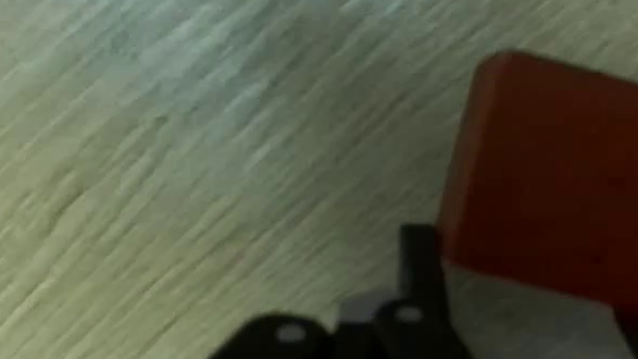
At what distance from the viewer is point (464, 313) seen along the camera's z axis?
19.4 cm

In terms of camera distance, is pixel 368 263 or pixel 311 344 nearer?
pixel 311 344

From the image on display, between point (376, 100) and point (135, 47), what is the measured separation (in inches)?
2.35

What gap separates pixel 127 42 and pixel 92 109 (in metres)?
0.018

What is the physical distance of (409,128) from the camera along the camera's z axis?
0.632 feet

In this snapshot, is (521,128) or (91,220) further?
(91,220)

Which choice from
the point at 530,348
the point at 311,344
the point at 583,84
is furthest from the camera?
the point at 530,348

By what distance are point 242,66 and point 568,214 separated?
0.290 ft

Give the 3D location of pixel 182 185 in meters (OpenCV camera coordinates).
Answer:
(-0.033, 0.002, 0.199)

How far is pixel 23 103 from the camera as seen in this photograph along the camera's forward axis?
0.658 ft

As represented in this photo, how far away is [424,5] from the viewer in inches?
7.50

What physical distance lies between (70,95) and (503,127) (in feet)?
0.357

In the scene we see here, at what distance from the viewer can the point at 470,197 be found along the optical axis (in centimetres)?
14.8

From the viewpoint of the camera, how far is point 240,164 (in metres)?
0.197

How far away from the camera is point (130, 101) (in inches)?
7.80

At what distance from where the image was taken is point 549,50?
7.43 inches

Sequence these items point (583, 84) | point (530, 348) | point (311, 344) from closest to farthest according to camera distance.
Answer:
1. point (311, 344)
2. point (583, 84)
3. point (530, 348)

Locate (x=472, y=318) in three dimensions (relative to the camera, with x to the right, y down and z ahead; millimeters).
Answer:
(38, 34, 194)

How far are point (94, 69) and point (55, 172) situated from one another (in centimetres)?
2.7

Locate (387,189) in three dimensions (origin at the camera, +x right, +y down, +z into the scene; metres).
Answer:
(0.017, 0.003, 0.194)

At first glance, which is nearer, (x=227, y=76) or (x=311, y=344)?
(x=311, y=344)

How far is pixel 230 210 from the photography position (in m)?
0.198

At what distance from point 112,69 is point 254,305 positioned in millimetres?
67
